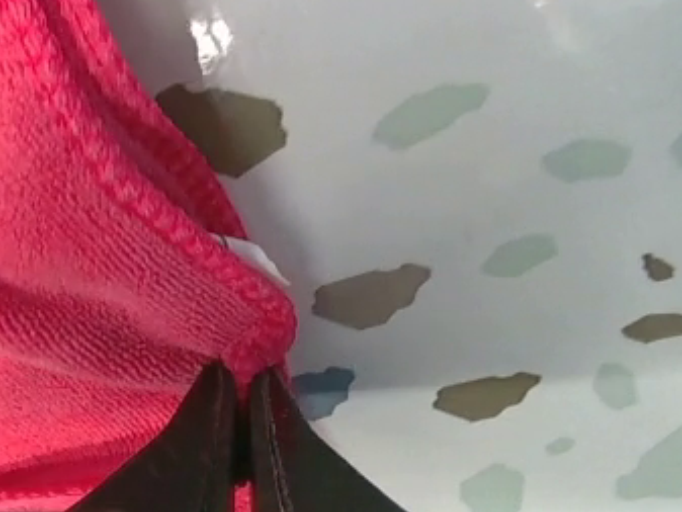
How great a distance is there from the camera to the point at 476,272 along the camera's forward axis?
0.13 m

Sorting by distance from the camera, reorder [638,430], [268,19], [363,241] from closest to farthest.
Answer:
[268,19] → [363,241] → [638,430]

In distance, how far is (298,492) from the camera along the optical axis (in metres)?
0.09

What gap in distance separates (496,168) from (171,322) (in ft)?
0.19

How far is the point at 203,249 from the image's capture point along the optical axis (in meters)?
0.12

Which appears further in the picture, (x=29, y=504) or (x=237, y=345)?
(x=29, y=504)

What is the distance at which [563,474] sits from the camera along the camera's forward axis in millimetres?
160

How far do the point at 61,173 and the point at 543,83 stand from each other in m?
0.07

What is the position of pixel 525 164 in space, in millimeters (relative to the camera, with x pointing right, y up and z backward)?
(27, 13, -121)

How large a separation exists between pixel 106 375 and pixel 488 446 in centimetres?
7.4

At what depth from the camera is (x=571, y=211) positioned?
0.12m

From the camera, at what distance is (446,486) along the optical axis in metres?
0.17

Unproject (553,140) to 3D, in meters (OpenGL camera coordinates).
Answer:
(0.030, 0.016, -0.118)

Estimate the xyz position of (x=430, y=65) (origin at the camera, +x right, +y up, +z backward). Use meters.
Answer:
(0.012, 0.026, -0.113)

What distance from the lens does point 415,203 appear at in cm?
12.6

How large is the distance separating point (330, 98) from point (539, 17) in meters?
0.03

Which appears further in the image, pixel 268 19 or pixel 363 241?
pixel 363 241

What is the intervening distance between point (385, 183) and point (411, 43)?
22 mm

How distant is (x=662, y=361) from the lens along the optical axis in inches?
5.57

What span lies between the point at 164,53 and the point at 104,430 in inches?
3.17

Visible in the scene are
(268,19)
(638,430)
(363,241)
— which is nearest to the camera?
(268,19)

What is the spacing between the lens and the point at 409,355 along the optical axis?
144mm

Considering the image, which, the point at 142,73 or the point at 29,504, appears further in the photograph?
the point at 29,504
